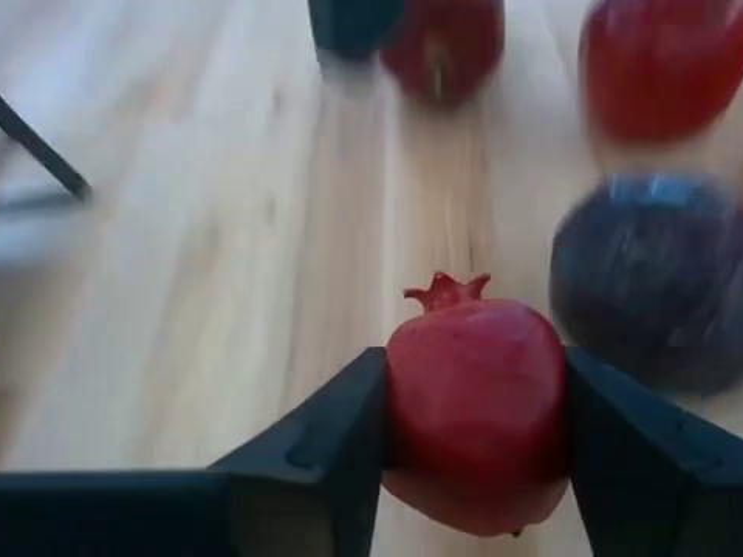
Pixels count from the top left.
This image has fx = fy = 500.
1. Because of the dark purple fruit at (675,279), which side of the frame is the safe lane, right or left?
left
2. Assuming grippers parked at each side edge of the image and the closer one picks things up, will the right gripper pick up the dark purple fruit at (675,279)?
yes
